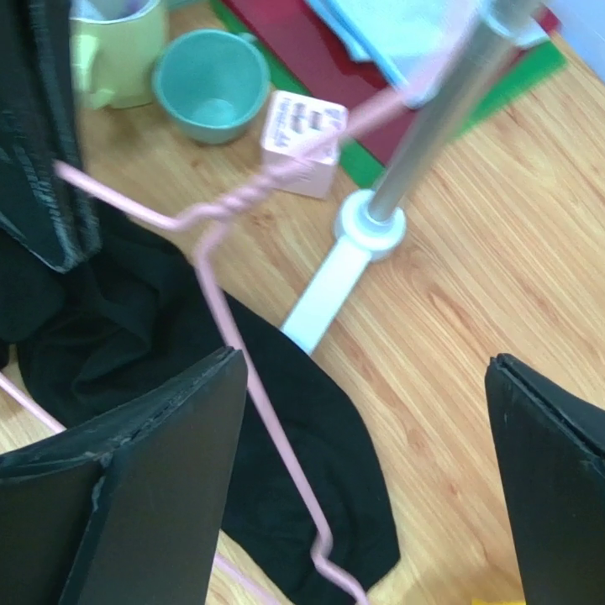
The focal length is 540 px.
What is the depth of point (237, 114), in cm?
48.3
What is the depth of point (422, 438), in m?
0.44
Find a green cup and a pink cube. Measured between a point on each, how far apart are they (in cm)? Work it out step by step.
Green cup: at (212, 72), depth ~ 47.1 cm
Pink cube: at (302, 116), depth ~ 44.0 cm
Gap across the image ~ 9.6 cm
Depth gap = 47.1 - 44.0 = 3.1 cm
Total distance = sqrt(gap across the image**2 + depth gap**2) = sqrt(9.6**2 + 3.1**2) = 10.1 cm
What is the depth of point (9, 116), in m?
0.13
